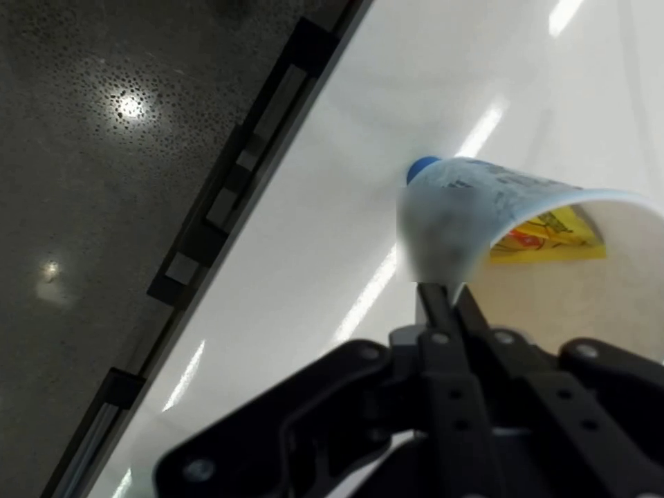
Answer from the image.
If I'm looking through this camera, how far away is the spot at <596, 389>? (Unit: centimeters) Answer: About 11.1 centimeters.
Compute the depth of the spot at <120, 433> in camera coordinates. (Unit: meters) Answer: Approximately 0.383 meters.
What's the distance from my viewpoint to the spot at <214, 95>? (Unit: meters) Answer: About 1.093 meters.
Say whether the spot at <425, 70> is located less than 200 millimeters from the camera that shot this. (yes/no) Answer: no
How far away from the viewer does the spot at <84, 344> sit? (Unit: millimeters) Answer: That's 1305 millimeters.
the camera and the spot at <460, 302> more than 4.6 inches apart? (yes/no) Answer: yes
